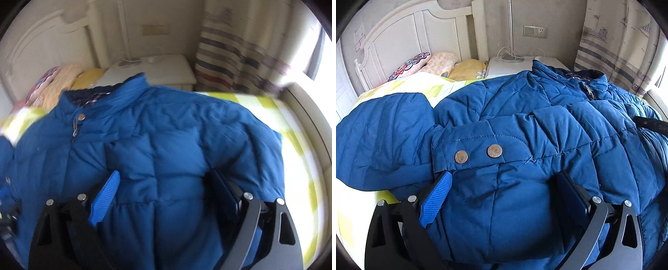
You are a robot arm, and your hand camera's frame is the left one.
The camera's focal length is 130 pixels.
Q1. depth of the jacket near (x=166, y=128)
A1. 14.5 centimetres

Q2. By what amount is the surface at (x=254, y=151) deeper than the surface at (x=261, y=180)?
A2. 2.0 centimetres

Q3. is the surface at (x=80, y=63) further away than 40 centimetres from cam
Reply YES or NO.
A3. YES

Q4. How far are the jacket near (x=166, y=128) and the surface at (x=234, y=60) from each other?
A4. 51.5 centimetres

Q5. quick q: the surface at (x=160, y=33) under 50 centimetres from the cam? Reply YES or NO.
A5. NO

